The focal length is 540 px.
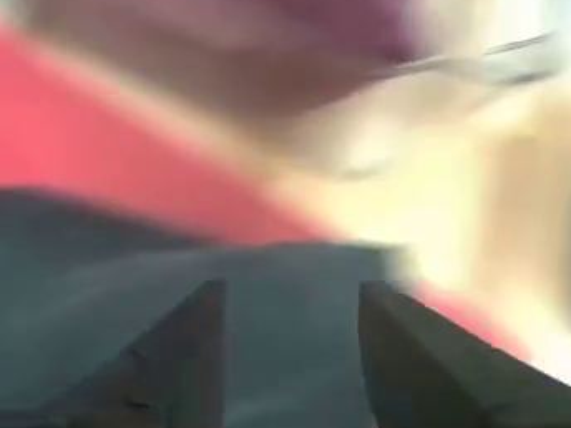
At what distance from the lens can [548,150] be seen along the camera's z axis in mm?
335

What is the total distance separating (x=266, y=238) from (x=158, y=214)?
0.051 metres

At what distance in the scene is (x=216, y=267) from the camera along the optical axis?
23.7 cm

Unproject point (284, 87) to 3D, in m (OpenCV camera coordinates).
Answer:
(-0.001, -0.051, 0.218)

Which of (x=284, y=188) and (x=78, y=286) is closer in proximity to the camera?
(x=78, y=286)

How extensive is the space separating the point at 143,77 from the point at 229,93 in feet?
0.140

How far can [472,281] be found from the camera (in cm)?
28.4

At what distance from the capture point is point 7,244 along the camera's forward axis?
0.214m

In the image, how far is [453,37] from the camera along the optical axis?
0.343 metres

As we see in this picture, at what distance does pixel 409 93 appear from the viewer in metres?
0.314

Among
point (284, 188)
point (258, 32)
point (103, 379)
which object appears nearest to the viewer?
point (103, 379)

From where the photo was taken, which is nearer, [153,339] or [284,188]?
[153,339]

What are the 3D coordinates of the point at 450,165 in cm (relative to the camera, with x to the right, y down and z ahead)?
(9.1, -2.7, 30.5)

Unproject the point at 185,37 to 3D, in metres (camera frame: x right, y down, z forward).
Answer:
(-0.041, -0.072, 0.217)

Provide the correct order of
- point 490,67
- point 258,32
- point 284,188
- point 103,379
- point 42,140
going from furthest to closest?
1. point 490,67
2. point 284,188
3. point 42,140
4. point 258,32
5. point 103,379

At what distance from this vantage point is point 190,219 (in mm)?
244

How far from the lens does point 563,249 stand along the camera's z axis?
1.025 ft

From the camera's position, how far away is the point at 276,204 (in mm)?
260

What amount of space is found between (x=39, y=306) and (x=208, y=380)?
16.1 cm

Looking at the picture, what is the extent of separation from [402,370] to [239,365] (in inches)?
5.90

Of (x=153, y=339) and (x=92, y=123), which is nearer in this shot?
(x=153, y=339)

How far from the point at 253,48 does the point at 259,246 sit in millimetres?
90

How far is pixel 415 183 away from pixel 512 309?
0.082 m
